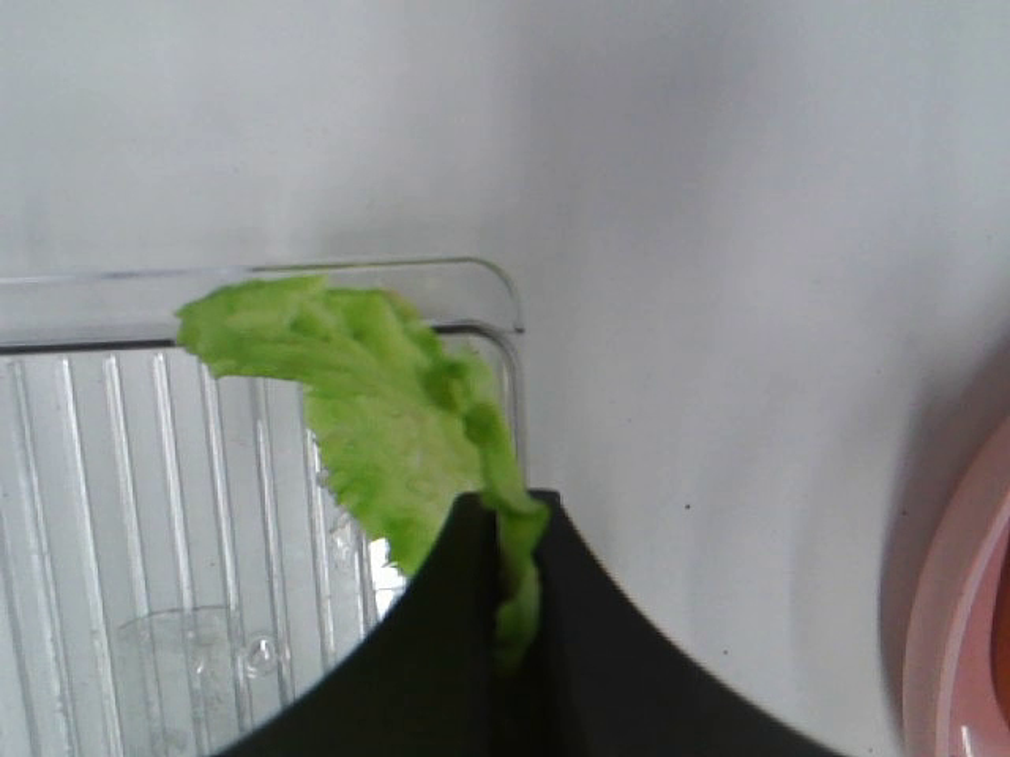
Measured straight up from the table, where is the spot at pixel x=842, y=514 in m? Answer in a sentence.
Its height is 0.000 meters.
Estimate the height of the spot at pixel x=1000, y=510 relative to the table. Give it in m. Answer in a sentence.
It's 0.032 meters up.
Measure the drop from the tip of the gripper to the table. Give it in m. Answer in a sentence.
I'd estimate 0.069 meters.
